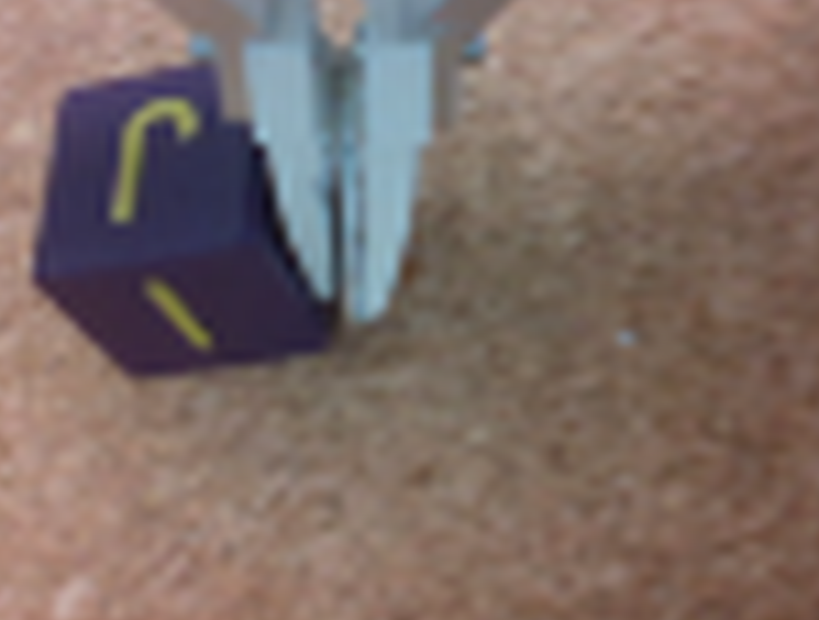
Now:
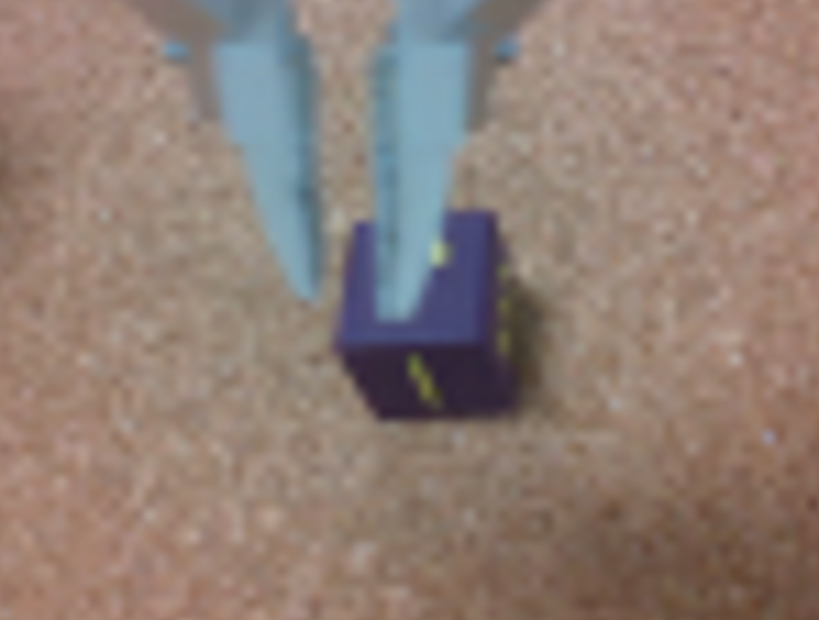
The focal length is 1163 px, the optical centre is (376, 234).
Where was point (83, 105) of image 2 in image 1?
out of view
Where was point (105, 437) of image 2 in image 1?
out of view
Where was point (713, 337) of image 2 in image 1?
[543, 213]
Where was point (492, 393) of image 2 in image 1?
[239, 332]
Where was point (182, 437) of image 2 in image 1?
out of view
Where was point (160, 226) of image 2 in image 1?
out of view
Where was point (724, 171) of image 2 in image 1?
out of view
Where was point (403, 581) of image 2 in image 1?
out of view
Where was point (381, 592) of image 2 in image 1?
out of view
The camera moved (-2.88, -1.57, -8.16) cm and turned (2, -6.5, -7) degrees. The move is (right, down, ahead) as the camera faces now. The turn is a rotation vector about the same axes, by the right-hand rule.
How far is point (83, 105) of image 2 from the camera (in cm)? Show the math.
In image 1: out of view, so can't triangulate
Depth by eye: about 38.0 cm
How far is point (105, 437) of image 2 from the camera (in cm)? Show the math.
In image 1: out of view, so can't triangulate
Depth by eye: about 30.0 cm
